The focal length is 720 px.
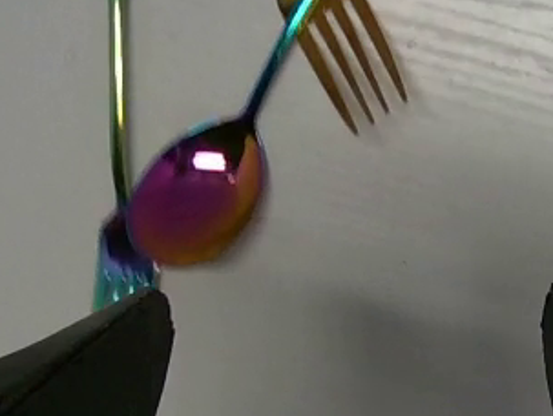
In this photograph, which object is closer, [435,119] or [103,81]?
[435,119]

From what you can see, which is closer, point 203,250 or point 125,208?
point 203,250

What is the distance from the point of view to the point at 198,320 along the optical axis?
266mm

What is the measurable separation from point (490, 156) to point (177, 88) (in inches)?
4.32

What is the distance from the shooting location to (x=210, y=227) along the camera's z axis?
0.239m

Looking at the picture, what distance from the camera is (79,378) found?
0.354ft

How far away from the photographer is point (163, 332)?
0.447ft

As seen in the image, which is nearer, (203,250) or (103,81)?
(203,250)

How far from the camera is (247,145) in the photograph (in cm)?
24.2

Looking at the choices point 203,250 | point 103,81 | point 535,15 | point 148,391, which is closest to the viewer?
point 148,391

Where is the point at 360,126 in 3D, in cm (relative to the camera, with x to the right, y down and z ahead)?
(2.8, -2.7, 23.9)

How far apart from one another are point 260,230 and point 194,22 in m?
0.074

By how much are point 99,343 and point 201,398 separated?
0.527 ft

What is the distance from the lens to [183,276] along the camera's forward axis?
266mm

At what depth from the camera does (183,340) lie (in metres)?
0.269

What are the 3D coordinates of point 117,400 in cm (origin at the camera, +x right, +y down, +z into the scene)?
(-2.4, 3.0, 11.4)

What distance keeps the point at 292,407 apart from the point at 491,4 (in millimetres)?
156

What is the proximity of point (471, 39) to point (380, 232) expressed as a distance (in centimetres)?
7.0

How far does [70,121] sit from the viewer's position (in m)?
0.271

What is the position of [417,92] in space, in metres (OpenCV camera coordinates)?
(0.046, -0.038, 0.232)

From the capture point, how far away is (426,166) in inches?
9.21

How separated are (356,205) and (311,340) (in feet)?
0.169

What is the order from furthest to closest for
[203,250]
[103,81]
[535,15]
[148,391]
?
[103,81], [203,250], [535,15], [148,391]
